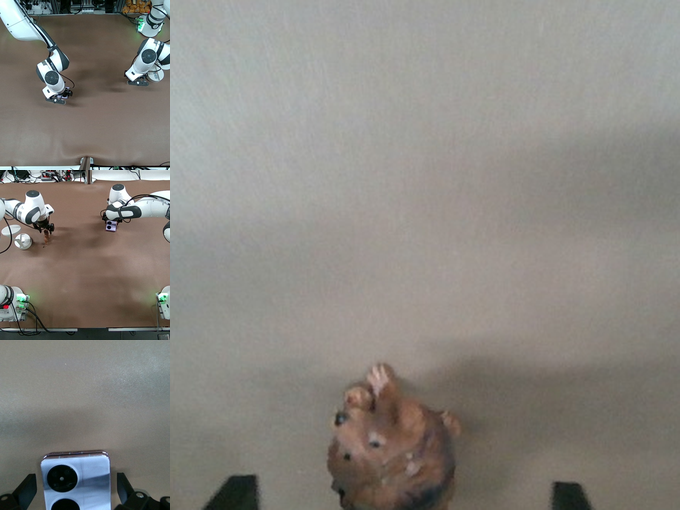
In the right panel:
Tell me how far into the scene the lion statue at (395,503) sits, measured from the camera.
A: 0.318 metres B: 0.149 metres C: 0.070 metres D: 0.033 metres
B: 0.149 metres
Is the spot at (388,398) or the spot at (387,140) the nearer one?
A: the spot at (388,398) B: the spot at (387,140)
A: the spot at (388,398)
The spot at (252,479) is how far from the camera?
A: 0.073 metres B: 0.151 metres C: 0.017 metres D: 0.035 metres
B: 0.151 metres
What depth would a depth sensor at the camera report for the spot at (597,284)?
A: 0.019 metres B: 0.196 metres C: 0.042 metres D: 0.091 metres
B: 0.196 metres
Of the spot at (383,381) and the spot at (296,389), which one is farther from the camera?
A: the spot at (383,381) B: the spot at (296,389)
B: the spot at (296,389)
